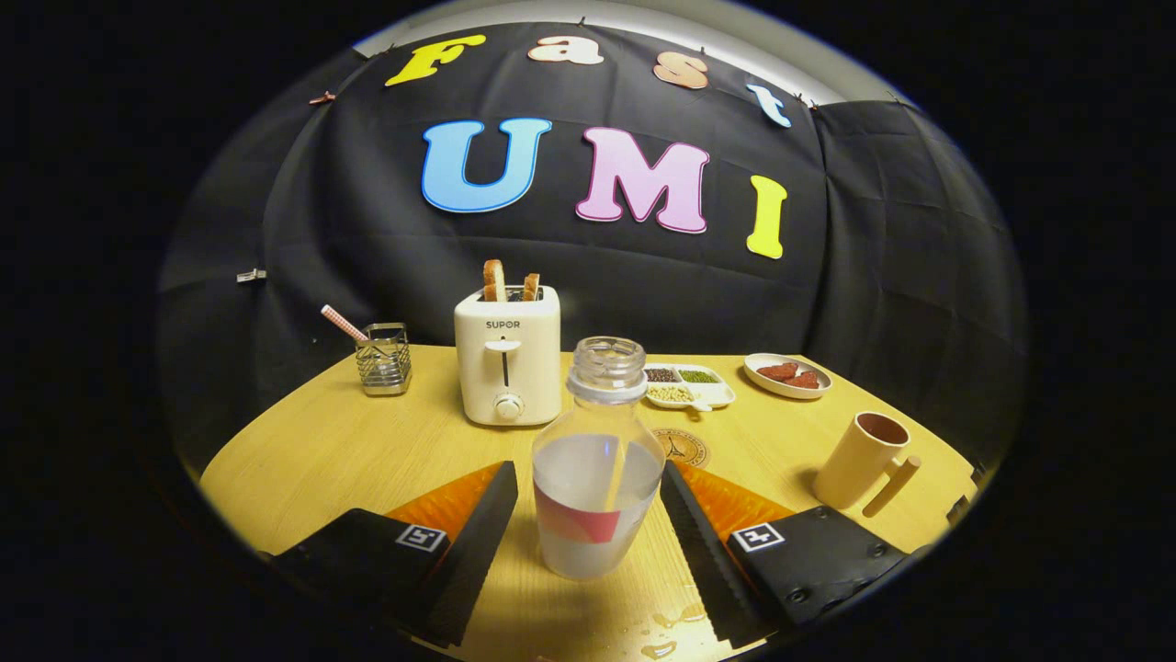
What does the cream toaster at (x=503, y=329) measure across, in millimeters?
114 millimeters

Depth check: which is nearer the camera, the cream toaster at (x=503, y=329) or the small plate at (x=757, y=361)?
the cream toaster

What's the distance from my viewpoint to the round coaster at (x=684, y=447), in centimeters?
32.7 centimeters

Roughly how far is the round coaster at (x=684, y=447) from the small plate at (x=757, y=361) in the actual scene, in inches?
15.9 inches

